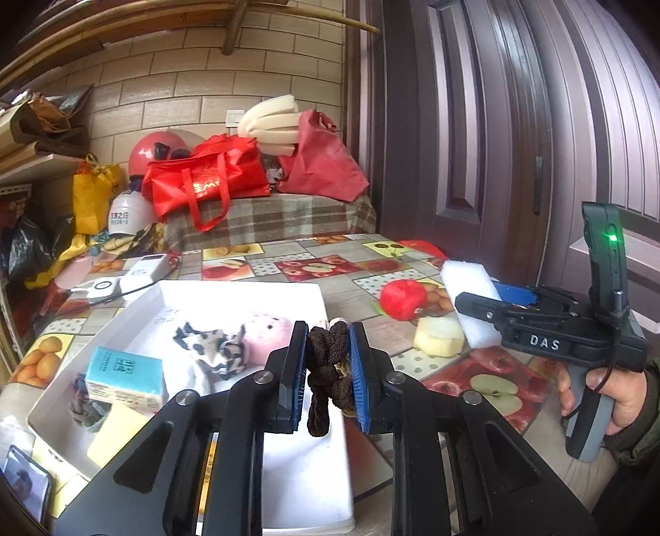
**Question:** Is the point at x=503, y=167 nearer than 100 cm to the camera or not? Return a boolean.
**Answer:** True

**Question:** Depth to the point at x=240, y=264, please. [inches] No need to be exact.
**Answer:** About 21 in.

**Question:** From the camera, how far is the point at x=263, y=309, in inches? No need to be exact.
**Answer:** About 13 in.

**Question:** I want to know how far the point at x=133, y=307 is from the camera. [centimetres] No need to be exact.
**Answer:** About 25 cm.

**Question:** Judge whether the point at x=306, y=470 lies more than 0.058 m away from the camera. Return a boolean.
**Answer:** True

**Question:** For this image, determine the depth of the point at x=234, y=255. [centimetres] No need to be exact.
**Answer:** About 59 cm.

